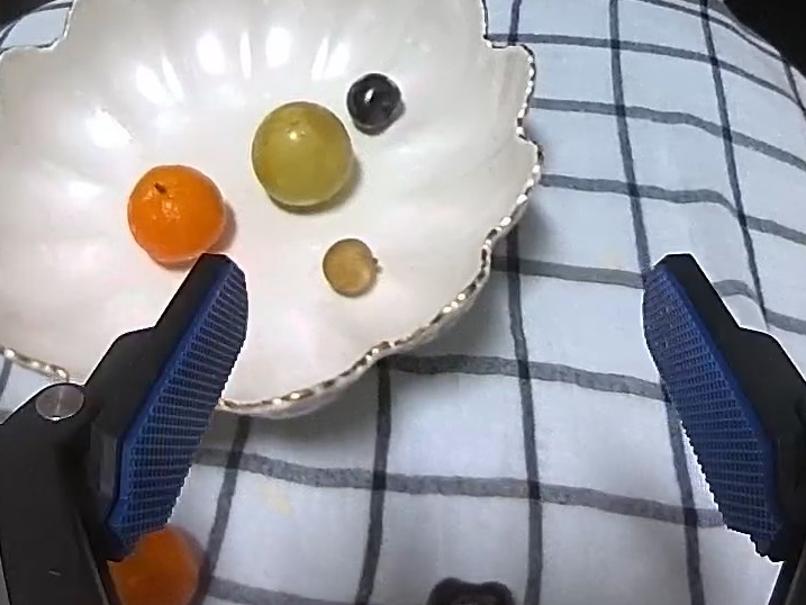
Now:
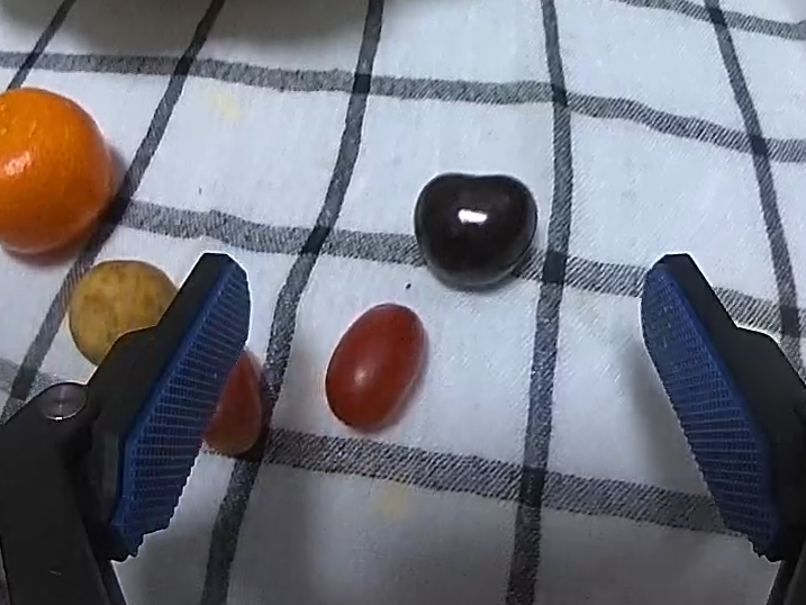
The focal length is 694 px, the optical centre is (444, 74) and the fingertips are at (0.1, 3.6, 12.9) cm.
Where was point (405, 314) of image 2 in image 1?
out of view
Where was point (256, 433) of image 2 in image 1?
out of view
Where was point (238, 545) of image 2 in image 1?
out of view
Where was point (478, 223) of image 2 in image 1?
out of view
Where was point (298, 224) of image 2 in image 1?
[343, 599]
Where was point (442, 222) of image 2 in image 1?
out of view
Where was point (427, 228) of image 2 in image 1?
out of view
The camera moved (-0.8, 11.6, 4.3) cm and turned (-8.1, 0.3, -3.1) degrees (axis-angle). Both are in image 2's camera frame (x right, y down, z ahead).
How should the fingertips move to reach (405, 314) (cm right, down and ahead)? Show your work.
In image 1: out of view, so can't triangulate
Estimated depth ≈ 14.5 cm
Right of the camera ≈ -0.8 cm
Down from the camera ≈ 5.2 cm
Offset = (right, down, depth) - fingertips = (-0.8, 5.2, 14.5) - (0.1, 3.6, 12.9) = (-0.9, 1.6, 1.6) cm
Between the fingers? no
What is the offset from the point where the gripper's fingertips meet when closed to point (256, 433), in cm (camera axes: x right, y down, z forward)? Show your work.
In image 1: out of view, so can't triangulate
Estimated depth ≈ 12.8 cm
Right of the camera ≈ -3.9 cm
Down from the camera ≈ 7.5 cm
Offset = (right, down, depth) - fingertips = (-3.9, 7.5, 12.8) - (0.1, 3.6, 12.9) = (-4.0, 3.9, -0.1) cm
Between the fingers? no
